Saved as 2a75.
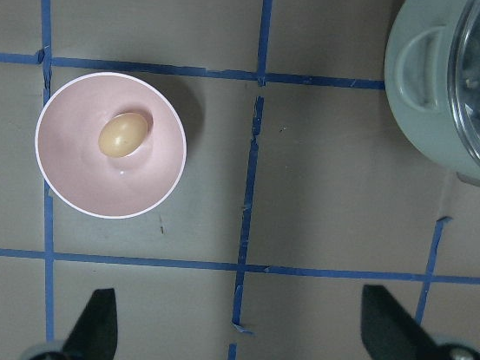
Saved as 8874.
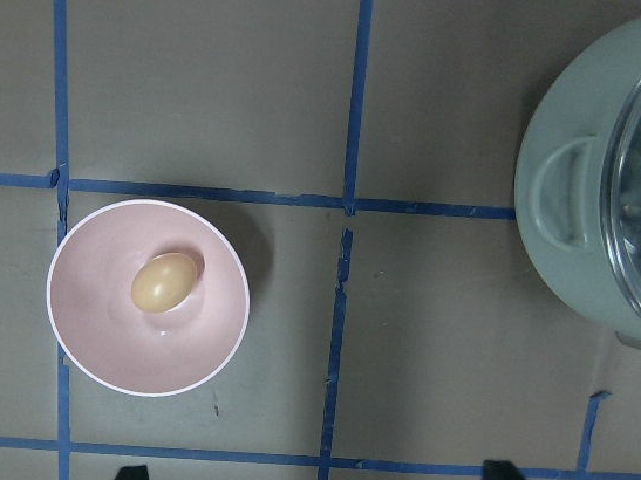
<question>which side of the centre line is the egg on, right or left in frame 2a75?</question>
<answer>left</answer>
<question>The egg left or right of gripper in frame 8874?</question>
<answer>left</answer>
